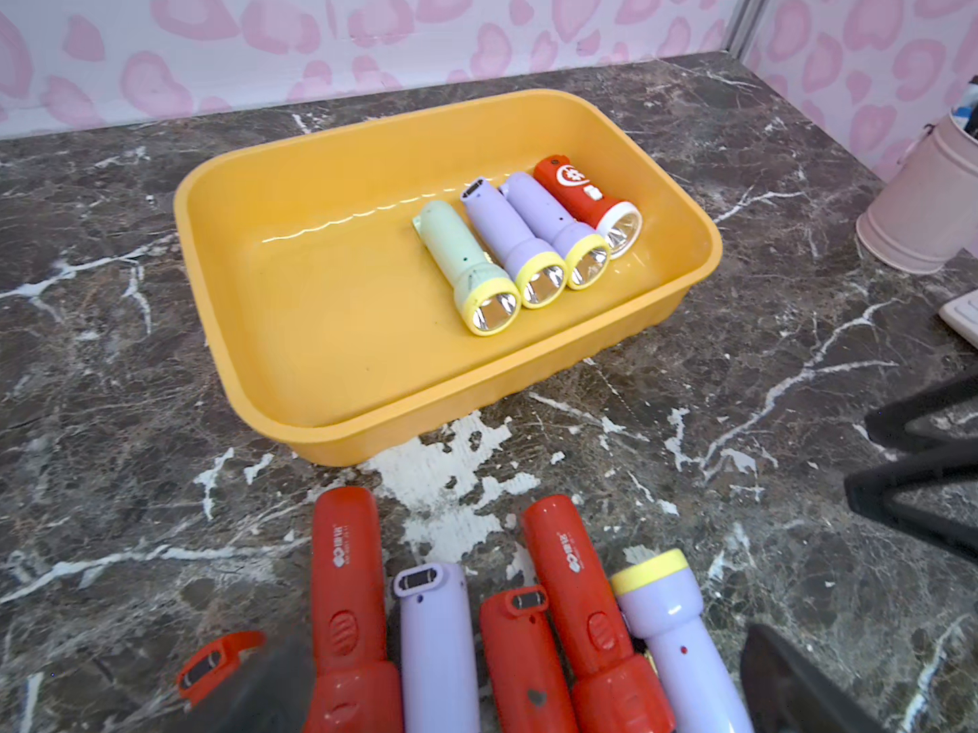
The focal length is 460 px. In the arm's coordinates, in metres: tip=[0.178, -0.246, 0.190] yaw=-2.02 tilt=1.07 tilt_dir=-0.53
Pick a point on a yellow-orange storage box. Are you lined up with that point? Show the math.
Yellow-orange storage box: at (323, 302)
Spot straight below the gripper: (482, 687)
Error right in the picture ≈ -0.135 m
Error up in the picture ≈ 0.243 m
Picture right, in the arm's axes = (cos(yaw), sin(yaw)) = (cos(-2.02), sin(-2.02)) = (-0.434, -0.901)
Picture up, in the arm's axes = (-sin(yaw), cos(yaw)) = (0.901, -0.434)
Move = error right × picture right + error up × picture up = -0.135 × (-0.434, -0.901) + 0.243 × (0.901, -0.434) = (0.278, 0.016) m
Goal = tip + move = (0.178, -0.246) + (0.278, 0.016) = (0.456, -0.230) m
Length of the move = √(0.278² + 0.016²) = 0.278 m
Lined up (within 0.02 m)? 0.278 ≥ 0.02, so no
